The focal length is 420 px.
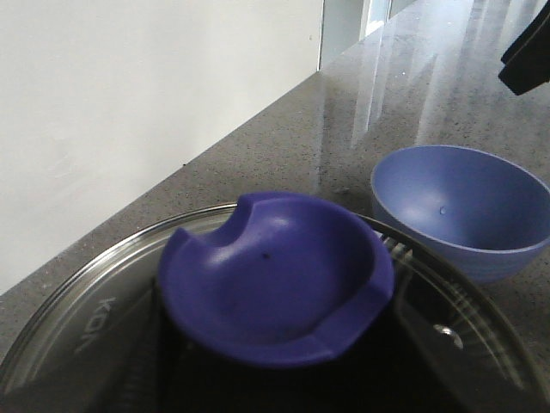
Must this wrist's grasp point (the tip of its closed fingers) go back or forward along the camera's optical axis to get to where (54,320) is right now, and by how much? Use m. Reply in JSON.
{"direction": "forward", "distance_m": 0.044}

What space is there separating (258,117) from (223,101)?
0.245 feet

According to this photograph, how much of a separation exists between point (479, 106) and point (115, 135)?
514 mm

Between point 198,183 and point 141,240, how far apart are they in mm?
280

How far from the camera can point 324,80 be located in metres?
0.70

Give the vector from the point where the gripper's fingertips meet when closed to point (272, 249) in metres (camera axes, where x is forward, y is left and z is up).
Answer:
(0.006, 0.000, 0.016)

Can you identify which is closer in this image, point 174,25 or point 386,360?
point 386,360

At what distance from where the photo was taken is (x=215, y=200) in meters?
0.44

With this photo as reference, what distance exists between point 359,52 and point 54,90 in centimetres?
60.8

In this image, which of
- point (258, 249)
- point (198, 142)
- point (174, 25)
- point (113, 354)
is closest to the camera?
point (113, 354)

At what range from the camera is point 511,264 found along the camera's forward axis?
30.1 centimetres

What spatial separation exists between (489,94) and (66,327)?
0.71 m

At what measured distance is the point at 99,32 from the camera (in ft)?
1.15

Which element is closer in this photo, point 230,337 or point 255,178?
point 230,337

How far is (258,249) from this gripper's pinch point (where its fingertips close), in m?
0.02

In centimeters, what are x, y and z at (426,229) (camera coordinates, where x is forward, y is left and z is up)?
(39.2, -13.9, -3.7)

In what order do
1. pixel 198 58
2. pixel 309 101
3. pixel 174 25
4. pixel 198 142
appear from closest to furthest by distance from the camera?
pixel 174 25, pixel 198 58, pixel 198 142, pixel 309 101

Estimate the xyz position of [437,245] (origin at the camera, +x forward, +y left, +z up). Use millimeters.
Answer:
(299, -114, -39)

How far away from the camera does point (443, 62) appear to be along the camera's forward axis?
0.77m

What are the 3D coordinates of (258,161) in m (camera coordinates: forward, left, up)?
(0.505, 0.021, 0.033)

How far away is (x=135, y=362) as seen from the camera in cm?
9.8

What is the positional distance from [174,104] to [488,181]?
0.33 metres

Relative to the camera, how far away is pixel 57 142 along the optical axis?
34.8 cm

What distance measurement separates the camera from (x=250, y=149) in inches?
20.75

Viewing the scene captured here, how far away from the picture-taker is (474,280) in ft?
1.08

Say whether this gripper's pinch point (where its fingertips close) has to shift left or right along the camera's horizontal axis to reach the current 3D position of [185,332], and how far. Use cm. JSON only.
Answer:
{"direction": "left", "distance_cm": 2.0}
